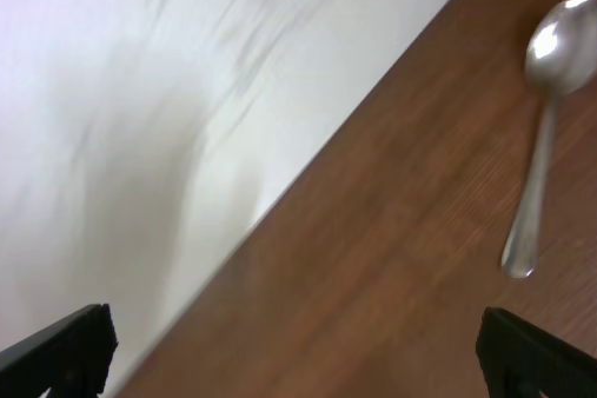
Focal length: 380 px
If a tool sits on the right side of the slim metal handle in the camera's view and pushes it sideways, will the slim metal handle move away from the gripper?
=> No
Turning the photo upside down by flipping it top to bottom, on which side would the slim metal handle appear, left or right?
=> Right
